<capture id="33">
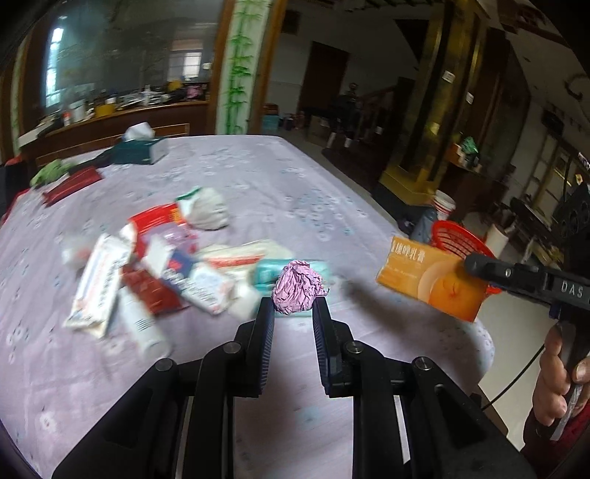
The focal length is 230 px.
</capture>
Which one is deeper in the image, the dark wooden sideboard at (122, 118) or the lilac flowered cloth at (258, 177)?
dark wooden sideboard
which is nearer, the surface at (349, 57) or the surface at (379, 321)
surface at (379, 321)
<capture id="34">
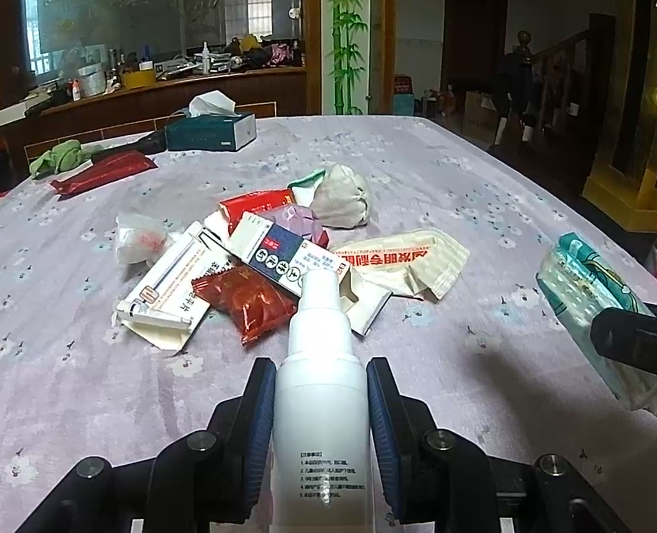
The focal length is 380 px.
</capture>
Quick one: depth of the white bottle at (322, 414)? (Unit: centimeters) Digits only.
9.7
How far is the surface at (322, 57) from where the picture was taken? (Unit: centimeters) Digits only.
120.7
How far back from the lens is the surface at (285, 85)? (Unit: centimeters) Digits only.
111.3
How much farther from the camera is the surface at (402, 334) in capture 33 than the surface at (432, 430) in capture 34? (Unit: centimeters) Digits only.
14.3
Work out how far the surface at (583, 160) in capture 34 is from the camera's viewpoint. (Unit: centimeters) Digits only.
225.2
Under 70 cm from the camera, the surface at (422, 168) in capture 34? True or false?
true
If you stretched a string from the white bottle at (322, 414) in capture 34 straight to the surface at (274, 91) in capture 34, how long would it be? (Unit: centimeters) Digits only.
119.8
